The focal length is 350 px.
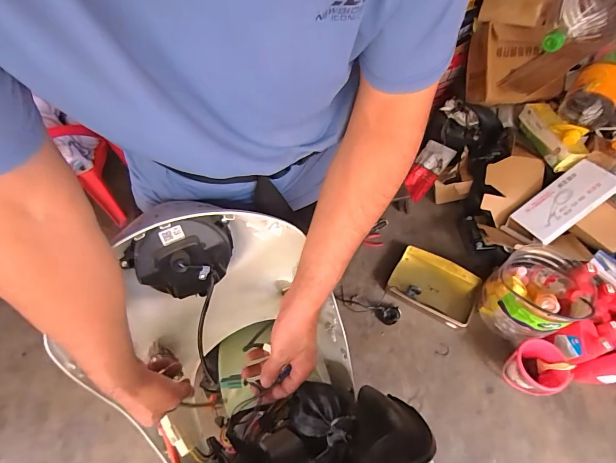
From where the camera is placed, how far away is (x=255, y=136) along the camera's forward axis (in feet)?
1.143

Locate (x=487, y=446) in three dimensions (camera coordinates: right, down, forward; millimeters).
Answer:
(573, 687, 1124)

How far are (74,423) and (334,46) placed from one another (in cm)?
146.9

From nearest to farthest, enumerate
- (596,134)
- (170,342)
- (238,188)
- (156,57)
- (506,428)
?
(156,57), (238,188), (170,342), (506,428), (596,134)

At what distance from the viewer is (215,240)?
515 mm

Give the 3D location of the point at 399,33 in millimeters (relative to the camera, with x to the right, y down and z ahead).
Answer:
(75, -161, 287)

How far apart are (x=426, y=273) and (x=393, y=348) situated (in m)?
0.335

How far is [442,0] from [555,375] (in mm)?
1290

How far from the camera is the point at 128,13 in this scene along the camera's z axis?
199 millimetres

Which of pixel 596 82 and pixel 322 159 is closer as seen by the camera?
pixel 322 159

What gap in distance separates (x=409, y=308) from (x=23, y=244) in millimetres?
1239

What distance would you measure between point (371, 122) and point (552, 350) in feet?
3.888

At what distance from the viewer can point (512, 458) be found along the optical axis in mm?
1094

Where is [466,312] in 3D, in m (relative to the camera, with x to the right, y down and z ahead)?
(0.591, 0.301, 1.312)

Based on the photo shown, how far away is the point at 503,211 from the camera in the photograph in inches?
53.21

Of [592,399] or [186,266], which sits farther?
[592,399]

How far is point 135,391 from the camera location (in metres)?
0.405

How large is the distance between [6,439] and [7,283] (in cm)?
135.2

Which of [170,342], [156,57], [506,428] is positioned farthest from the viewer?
[506,428]

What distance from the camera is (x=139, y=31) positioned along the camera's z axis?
0.208 metres

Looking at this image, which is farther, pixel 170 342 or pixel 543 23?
pixel 543 23

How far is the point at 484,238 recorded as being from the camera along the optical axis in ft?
4.534

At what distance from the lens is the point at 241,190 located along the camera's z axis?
0.466m
